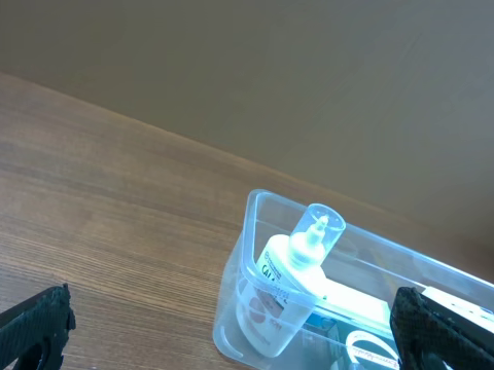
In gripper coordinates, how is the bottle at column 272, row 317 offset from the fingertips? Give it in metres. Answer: 0.028 meters right, 0.116 meters down, 0.101 meters forward
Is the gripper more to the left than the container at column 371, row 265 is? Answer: yep
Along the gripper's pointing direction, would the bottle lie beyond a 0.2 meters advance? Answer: nope
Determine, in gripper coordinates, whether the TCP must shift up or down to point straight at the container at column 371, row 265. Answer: down
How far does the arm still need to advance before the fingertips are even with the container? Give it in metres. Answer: ~0.218 meters
